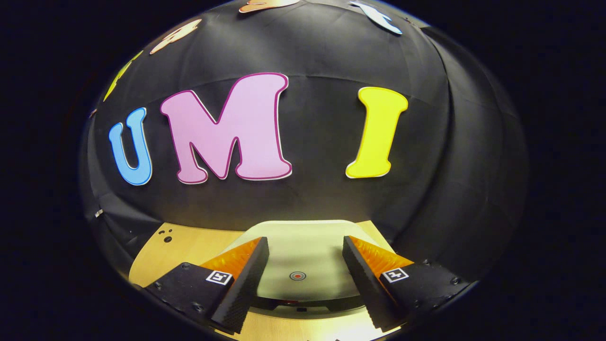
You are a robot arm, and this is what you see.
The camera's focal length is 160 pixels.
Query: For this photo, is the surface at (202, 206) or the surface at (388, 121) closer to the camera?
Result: The surface at (388, 121)
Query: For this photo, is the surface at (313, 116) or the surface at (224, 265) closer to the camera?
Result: The surface at (224, 265)
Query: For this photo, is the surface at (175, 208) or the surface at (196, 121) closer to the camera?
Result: The surface at (196, 121)
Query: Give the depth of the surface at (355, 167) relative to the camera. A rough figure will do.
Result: 416 millimeters
